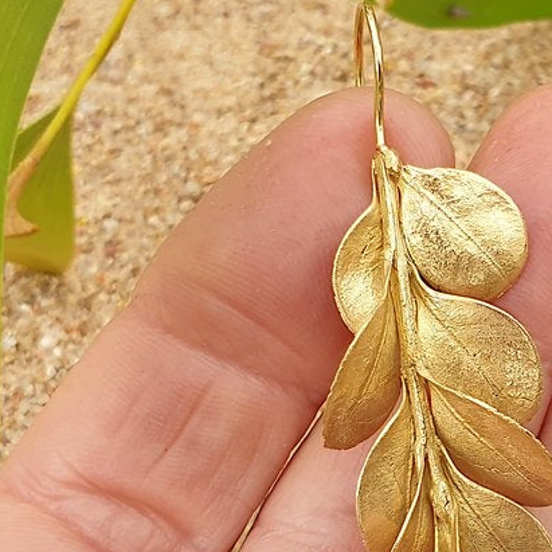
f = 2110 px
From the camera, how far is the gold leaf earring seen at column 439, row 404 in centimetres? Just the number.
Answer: 20.7
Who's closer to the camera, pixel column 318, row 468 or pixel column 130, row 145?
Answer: pixel column 318, row 468
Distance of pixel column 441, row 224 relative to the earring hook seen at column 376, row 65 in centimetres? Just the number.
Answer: 1.7
